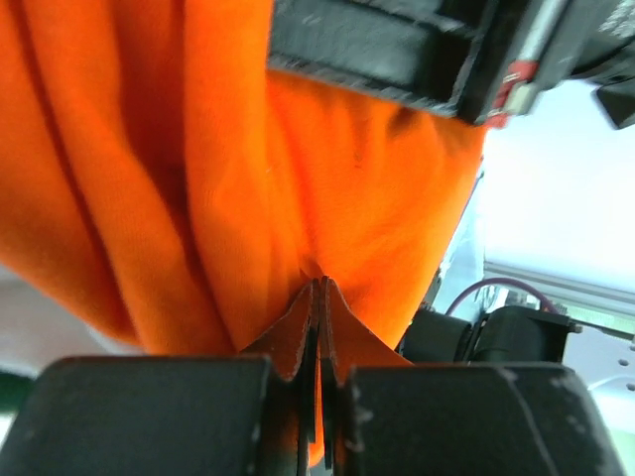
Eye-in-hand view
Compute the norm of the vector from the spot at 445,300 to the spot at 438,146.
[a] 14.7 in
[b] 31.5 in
[a] 14.7 in

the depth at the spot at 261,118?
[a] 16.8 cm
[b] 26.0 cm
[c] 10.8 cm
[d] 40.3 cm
[c] 10.8 cm

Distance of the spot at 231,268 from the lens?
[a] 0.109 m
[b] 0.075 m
[a] 0.109 m

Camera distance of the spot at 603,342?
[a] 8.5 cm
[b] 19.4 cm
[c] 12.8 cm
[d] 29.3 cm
[d] 29.3 cm

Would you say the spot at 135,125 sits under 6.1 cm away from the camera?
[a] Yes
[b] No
[b] No

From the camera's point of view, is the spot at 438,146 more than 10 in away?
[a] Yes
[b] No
[b] No

